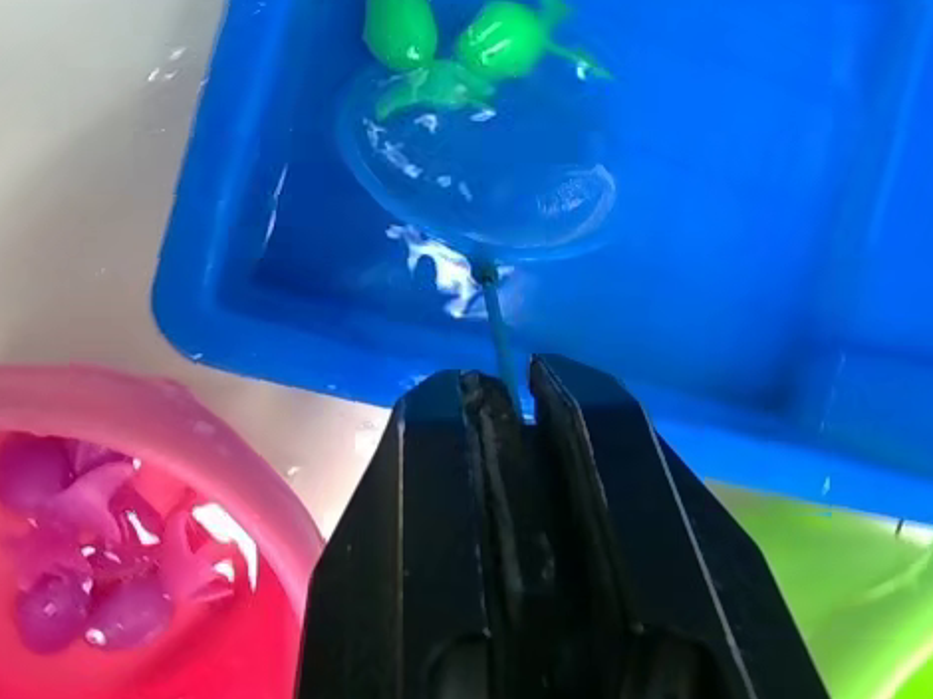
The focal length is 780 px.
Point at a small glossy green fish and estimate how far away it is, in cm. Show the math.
Location: (399, 26)
Edges: (364, 22), (435, 22)
Span in pixels = 435 - 364 = 71 px
Physical span ≈ 1.7 cm
Depth = focal length × physical span / span in pixels = 780 × 1.7 / 71 = 18.7 cm
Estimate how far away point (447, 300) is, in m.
0.194
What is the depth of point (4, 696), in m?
0.183
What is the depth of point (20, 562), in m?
0.184
